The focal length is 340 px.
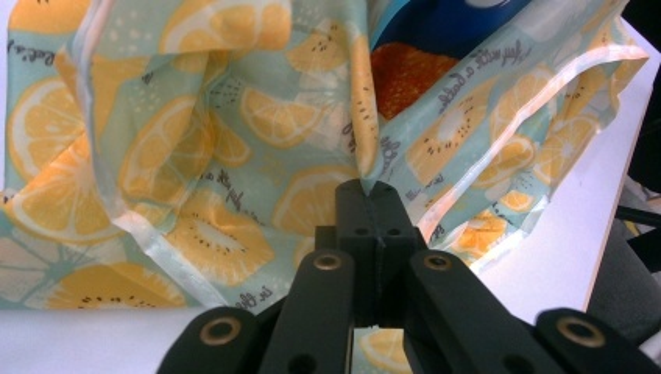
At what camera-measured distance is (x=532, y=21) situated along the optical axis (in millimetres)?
124

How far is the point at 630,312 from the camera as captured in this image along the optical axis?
0.393 meters

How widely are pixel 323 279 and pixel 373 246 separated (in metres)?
0.018

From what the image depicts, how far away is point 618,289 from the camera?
400 mm

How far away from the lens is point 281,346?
0.051m

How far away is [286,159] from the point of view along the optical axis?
119mm

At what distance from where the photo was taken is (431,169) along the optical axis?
129mm

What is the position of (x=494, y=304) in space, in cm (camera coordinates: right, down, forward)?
(2.9, 2.1, 6.0)

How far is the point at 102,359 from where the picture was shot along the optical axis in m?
0.134

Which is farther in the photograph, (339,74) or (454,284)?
(339,74)

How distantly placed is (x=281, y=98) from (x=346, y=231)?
0.178 feet

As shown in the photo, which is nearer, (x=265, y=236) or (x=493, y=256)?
(x=265, y=236)

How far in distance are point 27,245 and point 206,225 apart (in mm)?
56

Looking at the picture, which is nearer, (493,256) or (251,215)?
(251,215)

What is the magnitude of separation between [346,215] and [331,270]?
0.022m

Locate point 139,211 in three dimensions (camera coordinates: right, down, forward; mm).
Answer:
(-61, 8, 107)

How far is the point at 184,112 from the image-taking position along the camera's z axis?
3.74 inches

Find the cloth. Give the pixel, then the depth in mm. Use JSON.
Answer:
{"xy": [234, 156], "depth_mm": 127}
